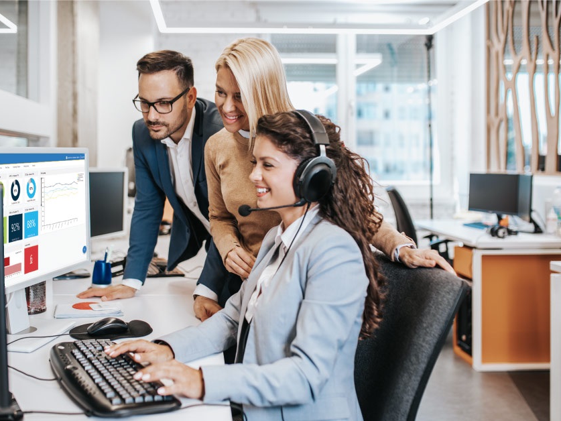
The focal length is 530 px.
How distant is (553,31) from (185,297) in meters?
3.31

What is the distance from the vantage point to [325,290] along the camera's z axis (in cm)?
98

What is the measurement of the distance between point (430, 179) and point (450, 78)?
3.74 ft

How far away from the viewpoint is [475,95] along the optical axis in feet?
16.3

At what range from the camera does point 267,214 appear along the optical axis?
147 cm

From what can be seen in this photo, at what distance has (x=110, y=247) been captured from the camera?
2.10 m

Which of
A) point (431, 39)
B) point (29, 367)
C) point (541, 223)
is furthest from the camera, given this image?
point (431, 39)

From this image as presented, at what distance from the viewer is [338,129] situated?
4.44ft

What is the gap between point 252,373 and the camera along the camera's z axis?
3.07 feet

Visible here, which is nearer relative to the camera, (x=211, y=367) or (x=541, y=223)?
(x=211, y=367)

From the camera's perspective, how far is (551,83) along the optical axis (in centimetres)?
373

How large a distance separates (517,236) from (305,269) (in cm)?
261

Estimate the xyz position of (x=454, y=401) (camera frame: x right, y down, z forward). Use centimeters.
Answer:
(85, 94, 263)

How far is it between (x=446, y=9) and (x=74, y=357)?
519 cm

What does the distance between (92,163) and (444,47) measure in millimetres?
3668

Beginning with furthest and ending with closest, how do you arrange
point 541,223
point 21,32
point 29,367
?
point 541,223
point 21,32
point 29,367

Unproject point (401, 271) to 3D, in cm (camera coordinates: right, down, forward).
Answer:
(25, 13, 112)

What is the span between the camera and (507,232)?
325cm

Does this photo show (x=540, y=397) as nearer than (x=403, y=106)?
Yes

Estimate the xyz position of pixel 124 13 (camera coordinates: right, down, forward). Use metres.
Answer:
(-1.18, -1.49, 4.03)

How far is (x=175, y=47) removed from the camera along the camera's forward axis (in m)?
4.84

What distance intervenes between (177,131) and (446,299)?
1.14 meters
